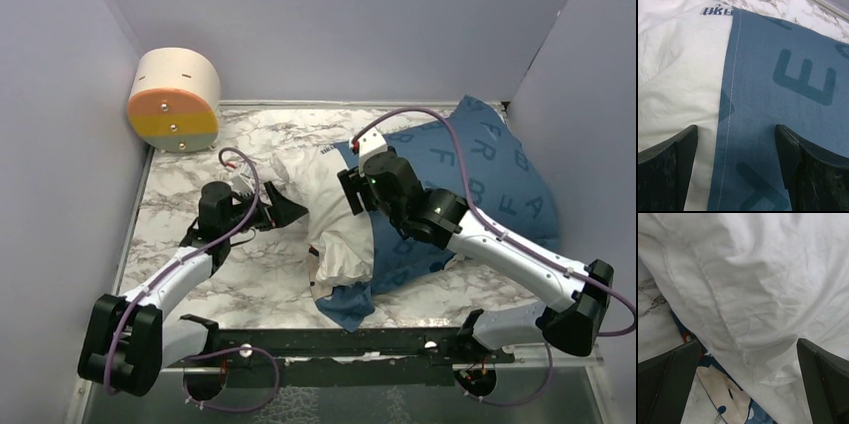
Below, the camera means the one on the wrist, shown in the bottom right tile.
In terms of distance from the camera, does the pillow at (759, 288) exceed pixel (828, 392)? yes
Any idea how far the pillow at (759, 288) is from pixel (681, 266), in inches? 2 in
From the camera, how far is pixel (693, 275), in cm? 13 cm
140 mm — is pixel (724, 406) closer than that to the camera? no
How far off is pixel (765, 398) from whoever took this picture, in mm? 249 mm
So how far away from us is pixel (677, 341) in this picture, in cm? 26 cm
